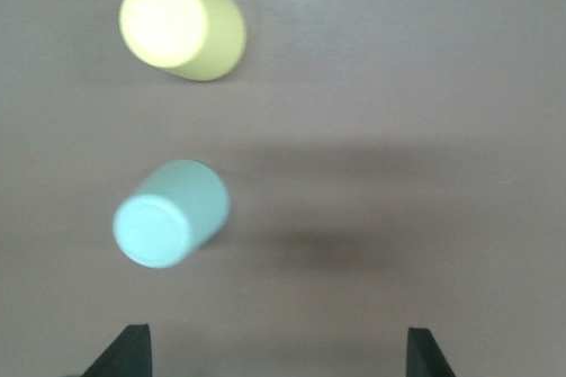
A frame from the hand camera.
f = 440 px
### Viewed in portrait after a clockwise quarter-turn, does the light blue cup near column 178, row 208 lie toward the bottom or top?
top

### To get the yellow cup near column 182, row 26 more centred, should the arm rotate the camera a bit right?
no

